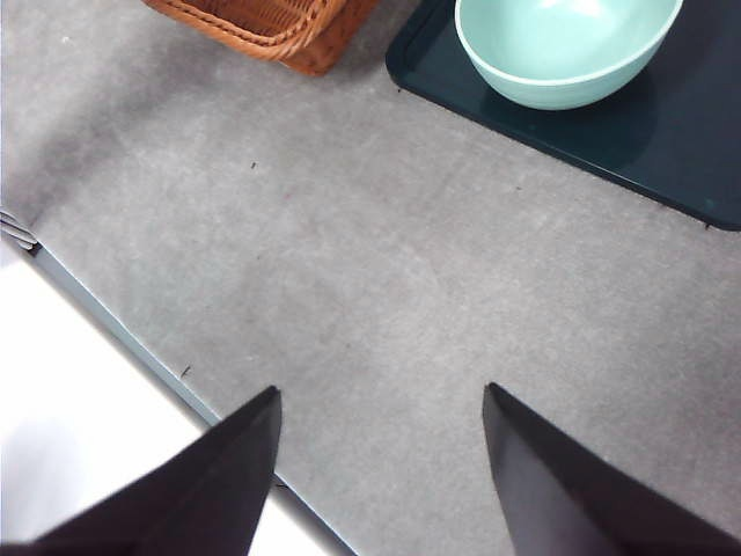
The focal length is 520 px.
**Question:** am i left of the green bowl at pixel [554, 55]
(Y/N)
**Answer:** Y

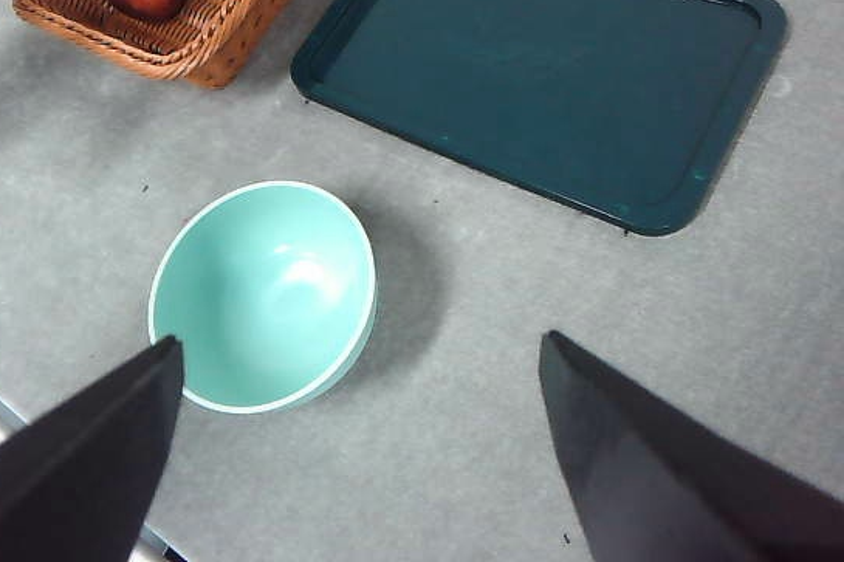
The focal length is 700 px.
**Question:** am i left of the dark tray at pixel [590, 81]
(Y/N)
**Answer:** Y

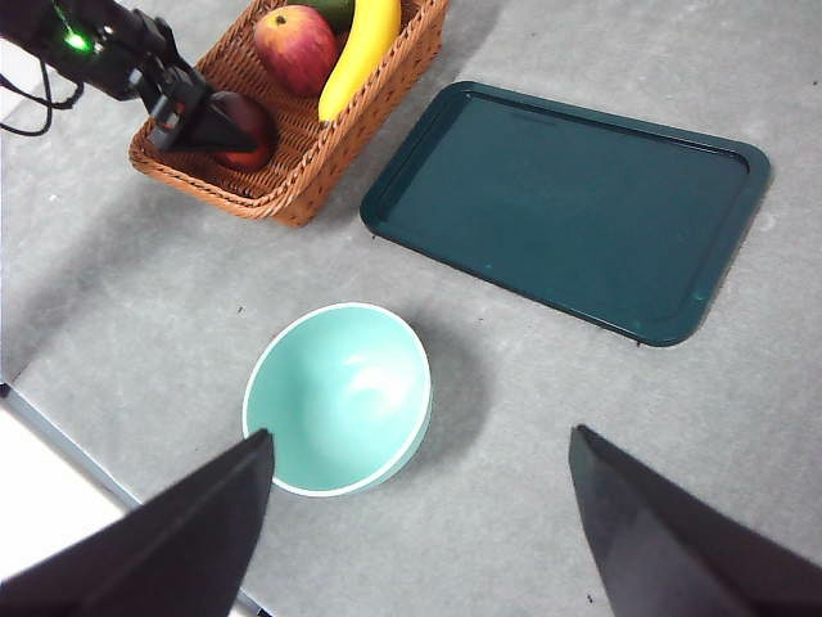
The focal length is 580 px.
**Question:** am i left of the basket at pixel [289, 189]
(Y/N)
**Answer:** N

